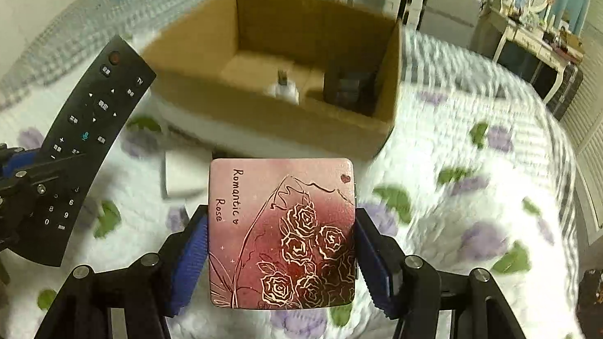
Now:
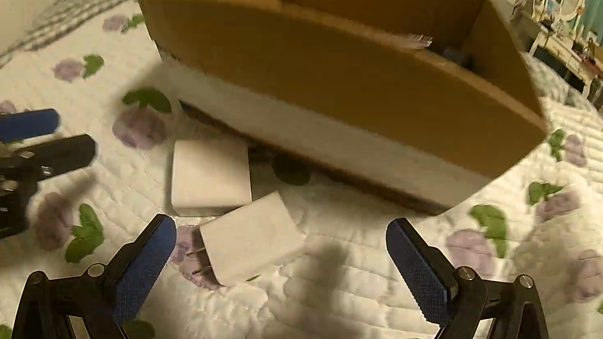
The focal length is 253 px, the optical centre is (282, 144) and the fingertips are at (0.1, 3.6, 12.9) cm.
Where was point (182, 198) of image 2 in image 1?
[173, 189]
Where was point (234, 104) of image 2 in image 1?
[201, 127]
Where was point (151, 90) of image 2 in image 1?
[145, 116]
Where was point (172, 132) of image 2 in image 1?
[163, 145]
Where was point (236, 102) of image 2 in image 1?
[203, 126]
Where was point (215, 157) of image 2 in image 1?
[192, 160]
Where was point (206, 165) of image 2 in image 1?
[186, 166]
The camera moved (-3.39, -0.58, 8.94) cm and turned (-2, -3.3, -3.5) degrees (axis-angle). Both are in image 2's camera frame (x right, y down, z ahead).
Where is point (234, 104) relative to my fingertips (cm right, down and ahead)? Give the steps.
Match in image 1: (201, 127)
Lens distortion: too large to triangulate
Depth ≈ 13.8 cm
Right of the camera = (x - centre x) * depth / focal length = (234 - 282) * 13.8 / 253 = -2.6 cm
Down from the camera = (y - centre y) * depth / focal length = (104 - 144) * 13.8 / 253 = -2.2 cm
Offset = (right, down, depth) - fingertips = (-2.6, -2.2, 13.8) - (0.1, 3.6, 12.9) = (-2.7, -5.8, 0.9) cm
Between the fingers? no
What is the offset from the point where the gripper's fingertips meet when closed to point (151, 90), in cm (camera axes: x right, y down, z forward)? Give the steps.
Match in image 1: (145, 116)
Lens distortion: too large to triangulate
Depth ≈ 20.9 cm
Right of the camera ≈ -12.2 cm
Down from the camera ≈ -5.0 cm
Offset = (right, down, depth) - fingertips = (-12.2, -5.0, 20.9) - (0.1, 3.6, 12.9) = (-12.3, -8.6, 8.0) cm
Between the fingers? no
